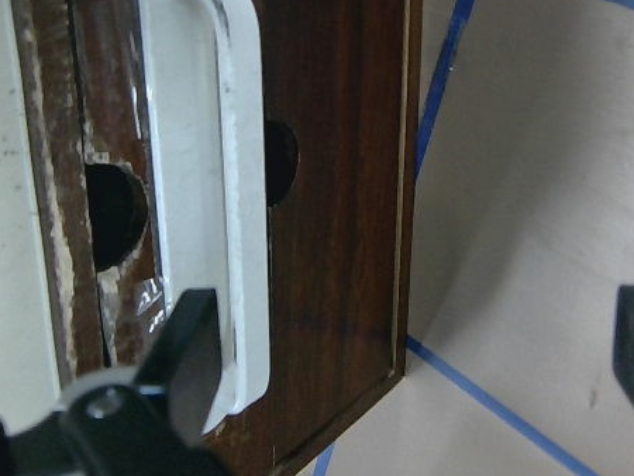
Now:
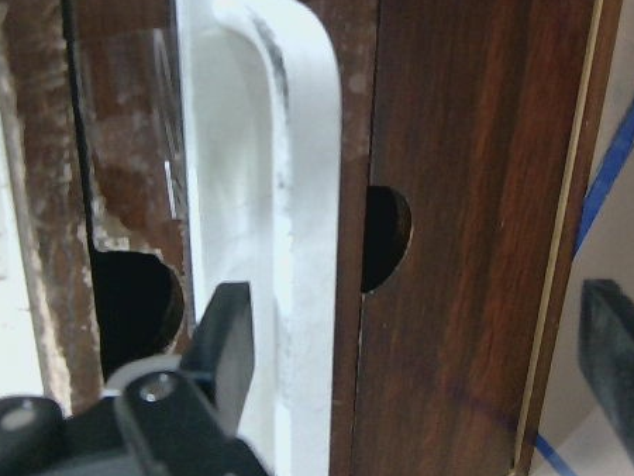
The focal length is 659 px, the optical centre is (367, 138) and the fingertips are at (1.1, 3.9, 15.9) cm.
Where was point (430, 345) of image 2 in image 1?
[320, 253]
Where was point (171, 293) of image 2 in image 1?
[133, 204]
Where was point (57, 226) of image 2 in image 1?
[63, 140]
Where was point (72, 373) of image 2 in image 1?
[74, 260]
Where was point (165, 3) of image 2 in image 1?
out of view
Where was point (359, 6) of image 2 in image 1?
out of view
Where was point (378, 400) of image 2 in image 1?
[287, 299]
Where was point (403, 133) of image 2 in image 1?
[287, 82]
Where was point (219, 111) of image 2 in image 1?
[168, 55]
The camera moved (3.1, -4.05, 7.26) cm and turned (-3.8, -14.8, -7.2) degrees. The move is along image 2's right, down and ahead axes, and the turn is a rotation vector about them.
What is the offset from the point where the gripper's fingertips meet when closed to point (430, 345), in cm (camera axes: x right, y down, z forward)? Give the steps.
Same point in image 1: (320, 253)
Lens distortion: small
Without the rotation = (320, 253) rotated by (3.8, 14.8, 7.2) degrees = (480, 213)
Parallax in y = 213 - 345 = -132 px
Pixels from centre = 213 - 138 = 75 px
Depth = (focal length * move down - pixels from centre * move ahead) / parallax = (659 * (-4.05) - 75 * 7.26) / (-132) = (-2668.95 - 544.5) / (-132) = -3213.45 / (-132) = 24.3 cm
Right of the camera = (x - centre x) * depth / focal length = (430 - 367) * 24.3 / 659 = 2.3 cm
Down from the camera = (y - centre y) * depth / focal length = (345 - 138) * 24.3 / 659 = 7.6 cm
From the fingertips = (right, down, depth) - fingertips = (2.3, 7.6, 24.3) - (1.1, 3.9, 15.9) = (1.2, 3.7, 8.4) cm
Between the fingers? no
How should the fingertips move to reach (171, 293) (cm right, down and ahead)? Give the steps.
Same point in image 1: (133, 204)
Lens distortion: small
Without the rotation = (133, 204) rotated by (3.8, 14.8, 7.2) degrees = (309, 140)
Parallax in y = 140 - 293 = -153 px
Pixels from centre = 140 - 138 = 2 px
Depth = (focal length * move down - pixels from centre * move ahead) / parallax = (659 * (-4.05) - 2 * 7.26) / (-153) = (-2668.95 - 14.52) / (-153) = -2683.47 / (-153) = 17.5 cm
Right of the camera = (x - centre x) * depth / focal length = (171 - 367) * 17.5 / 659 = -5.2 cm
Down from the camera = (y - centre y) * depth / focal length = (293 - 138) * 17.5 / 659 = 4.1 cm
From the fingertips = (right, down, depth) - fingertips = (-5.2, 4.1, 17.5) - (1.1, 3.9, 15.9) = (-6.3, 0.2, 1.6) cm
Between the fingers? no
